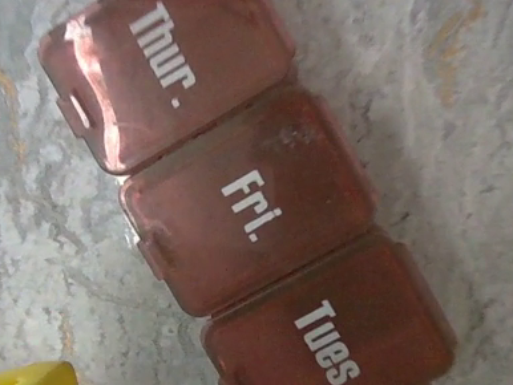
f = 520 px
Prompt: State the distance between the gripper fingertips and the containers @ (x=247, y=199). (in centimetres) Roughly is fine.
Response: 3

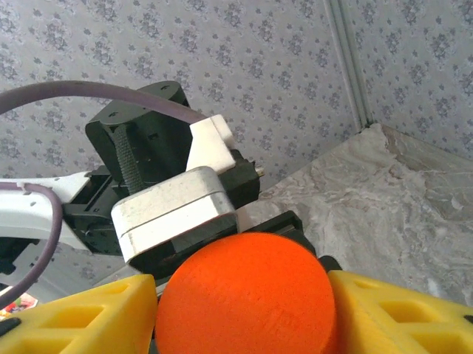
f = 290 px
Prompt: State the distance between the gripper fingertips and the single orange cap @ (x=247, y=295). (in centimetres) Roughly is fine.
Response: 2

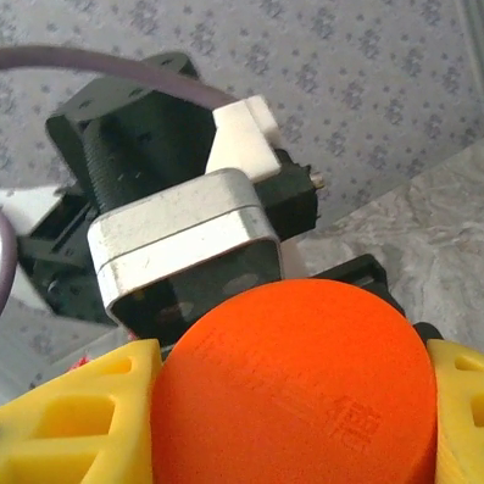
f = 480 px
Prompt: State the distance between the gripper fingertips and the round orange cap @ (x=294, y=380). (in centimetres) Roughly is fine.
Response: 2

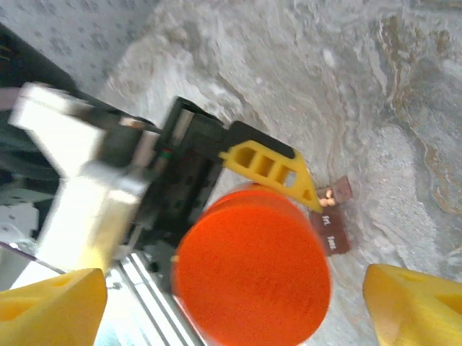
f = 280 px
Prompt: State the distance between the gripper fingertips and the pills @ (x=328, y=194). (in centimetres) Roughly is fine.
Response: 31

